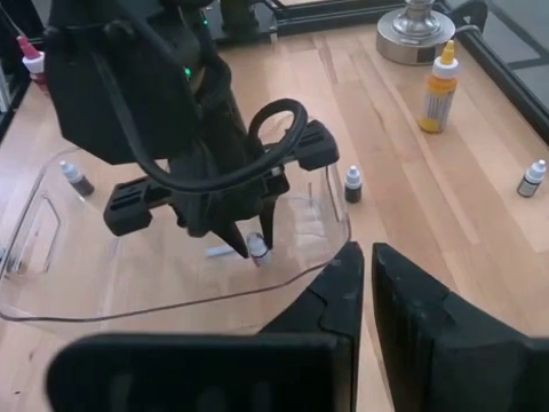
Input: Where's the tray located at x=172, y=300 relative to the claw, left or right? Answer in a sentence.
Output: For alignment with the tray located at x=172, y=300, the direction of travel is left.
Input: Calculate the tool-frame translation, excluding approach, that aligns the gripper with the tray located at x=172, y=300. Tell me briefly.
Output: Shift 16.1 centimeters left and 14.9 centimeters down.
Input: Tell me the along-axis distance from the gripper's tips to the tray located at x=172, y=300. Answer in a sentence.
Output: The axial distance from the jaws to the tray located at x=172, y=300 is 19.9 centimeters.
